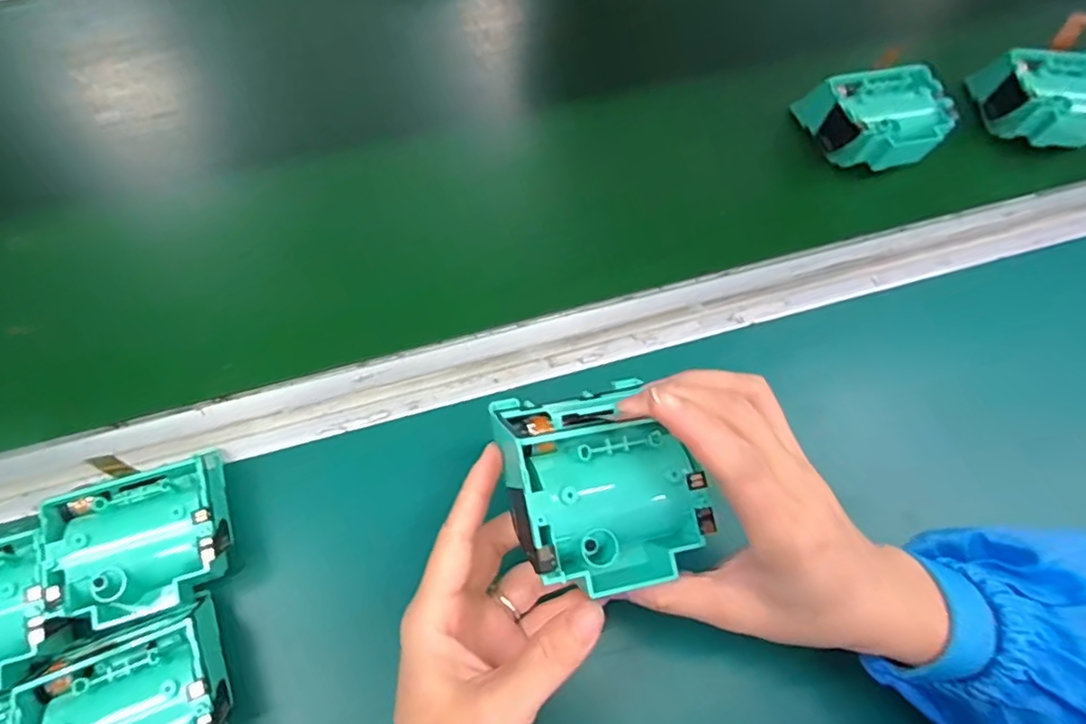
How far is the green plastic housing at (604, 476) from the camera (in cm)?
25.0
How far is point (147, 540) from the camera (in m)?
0.281
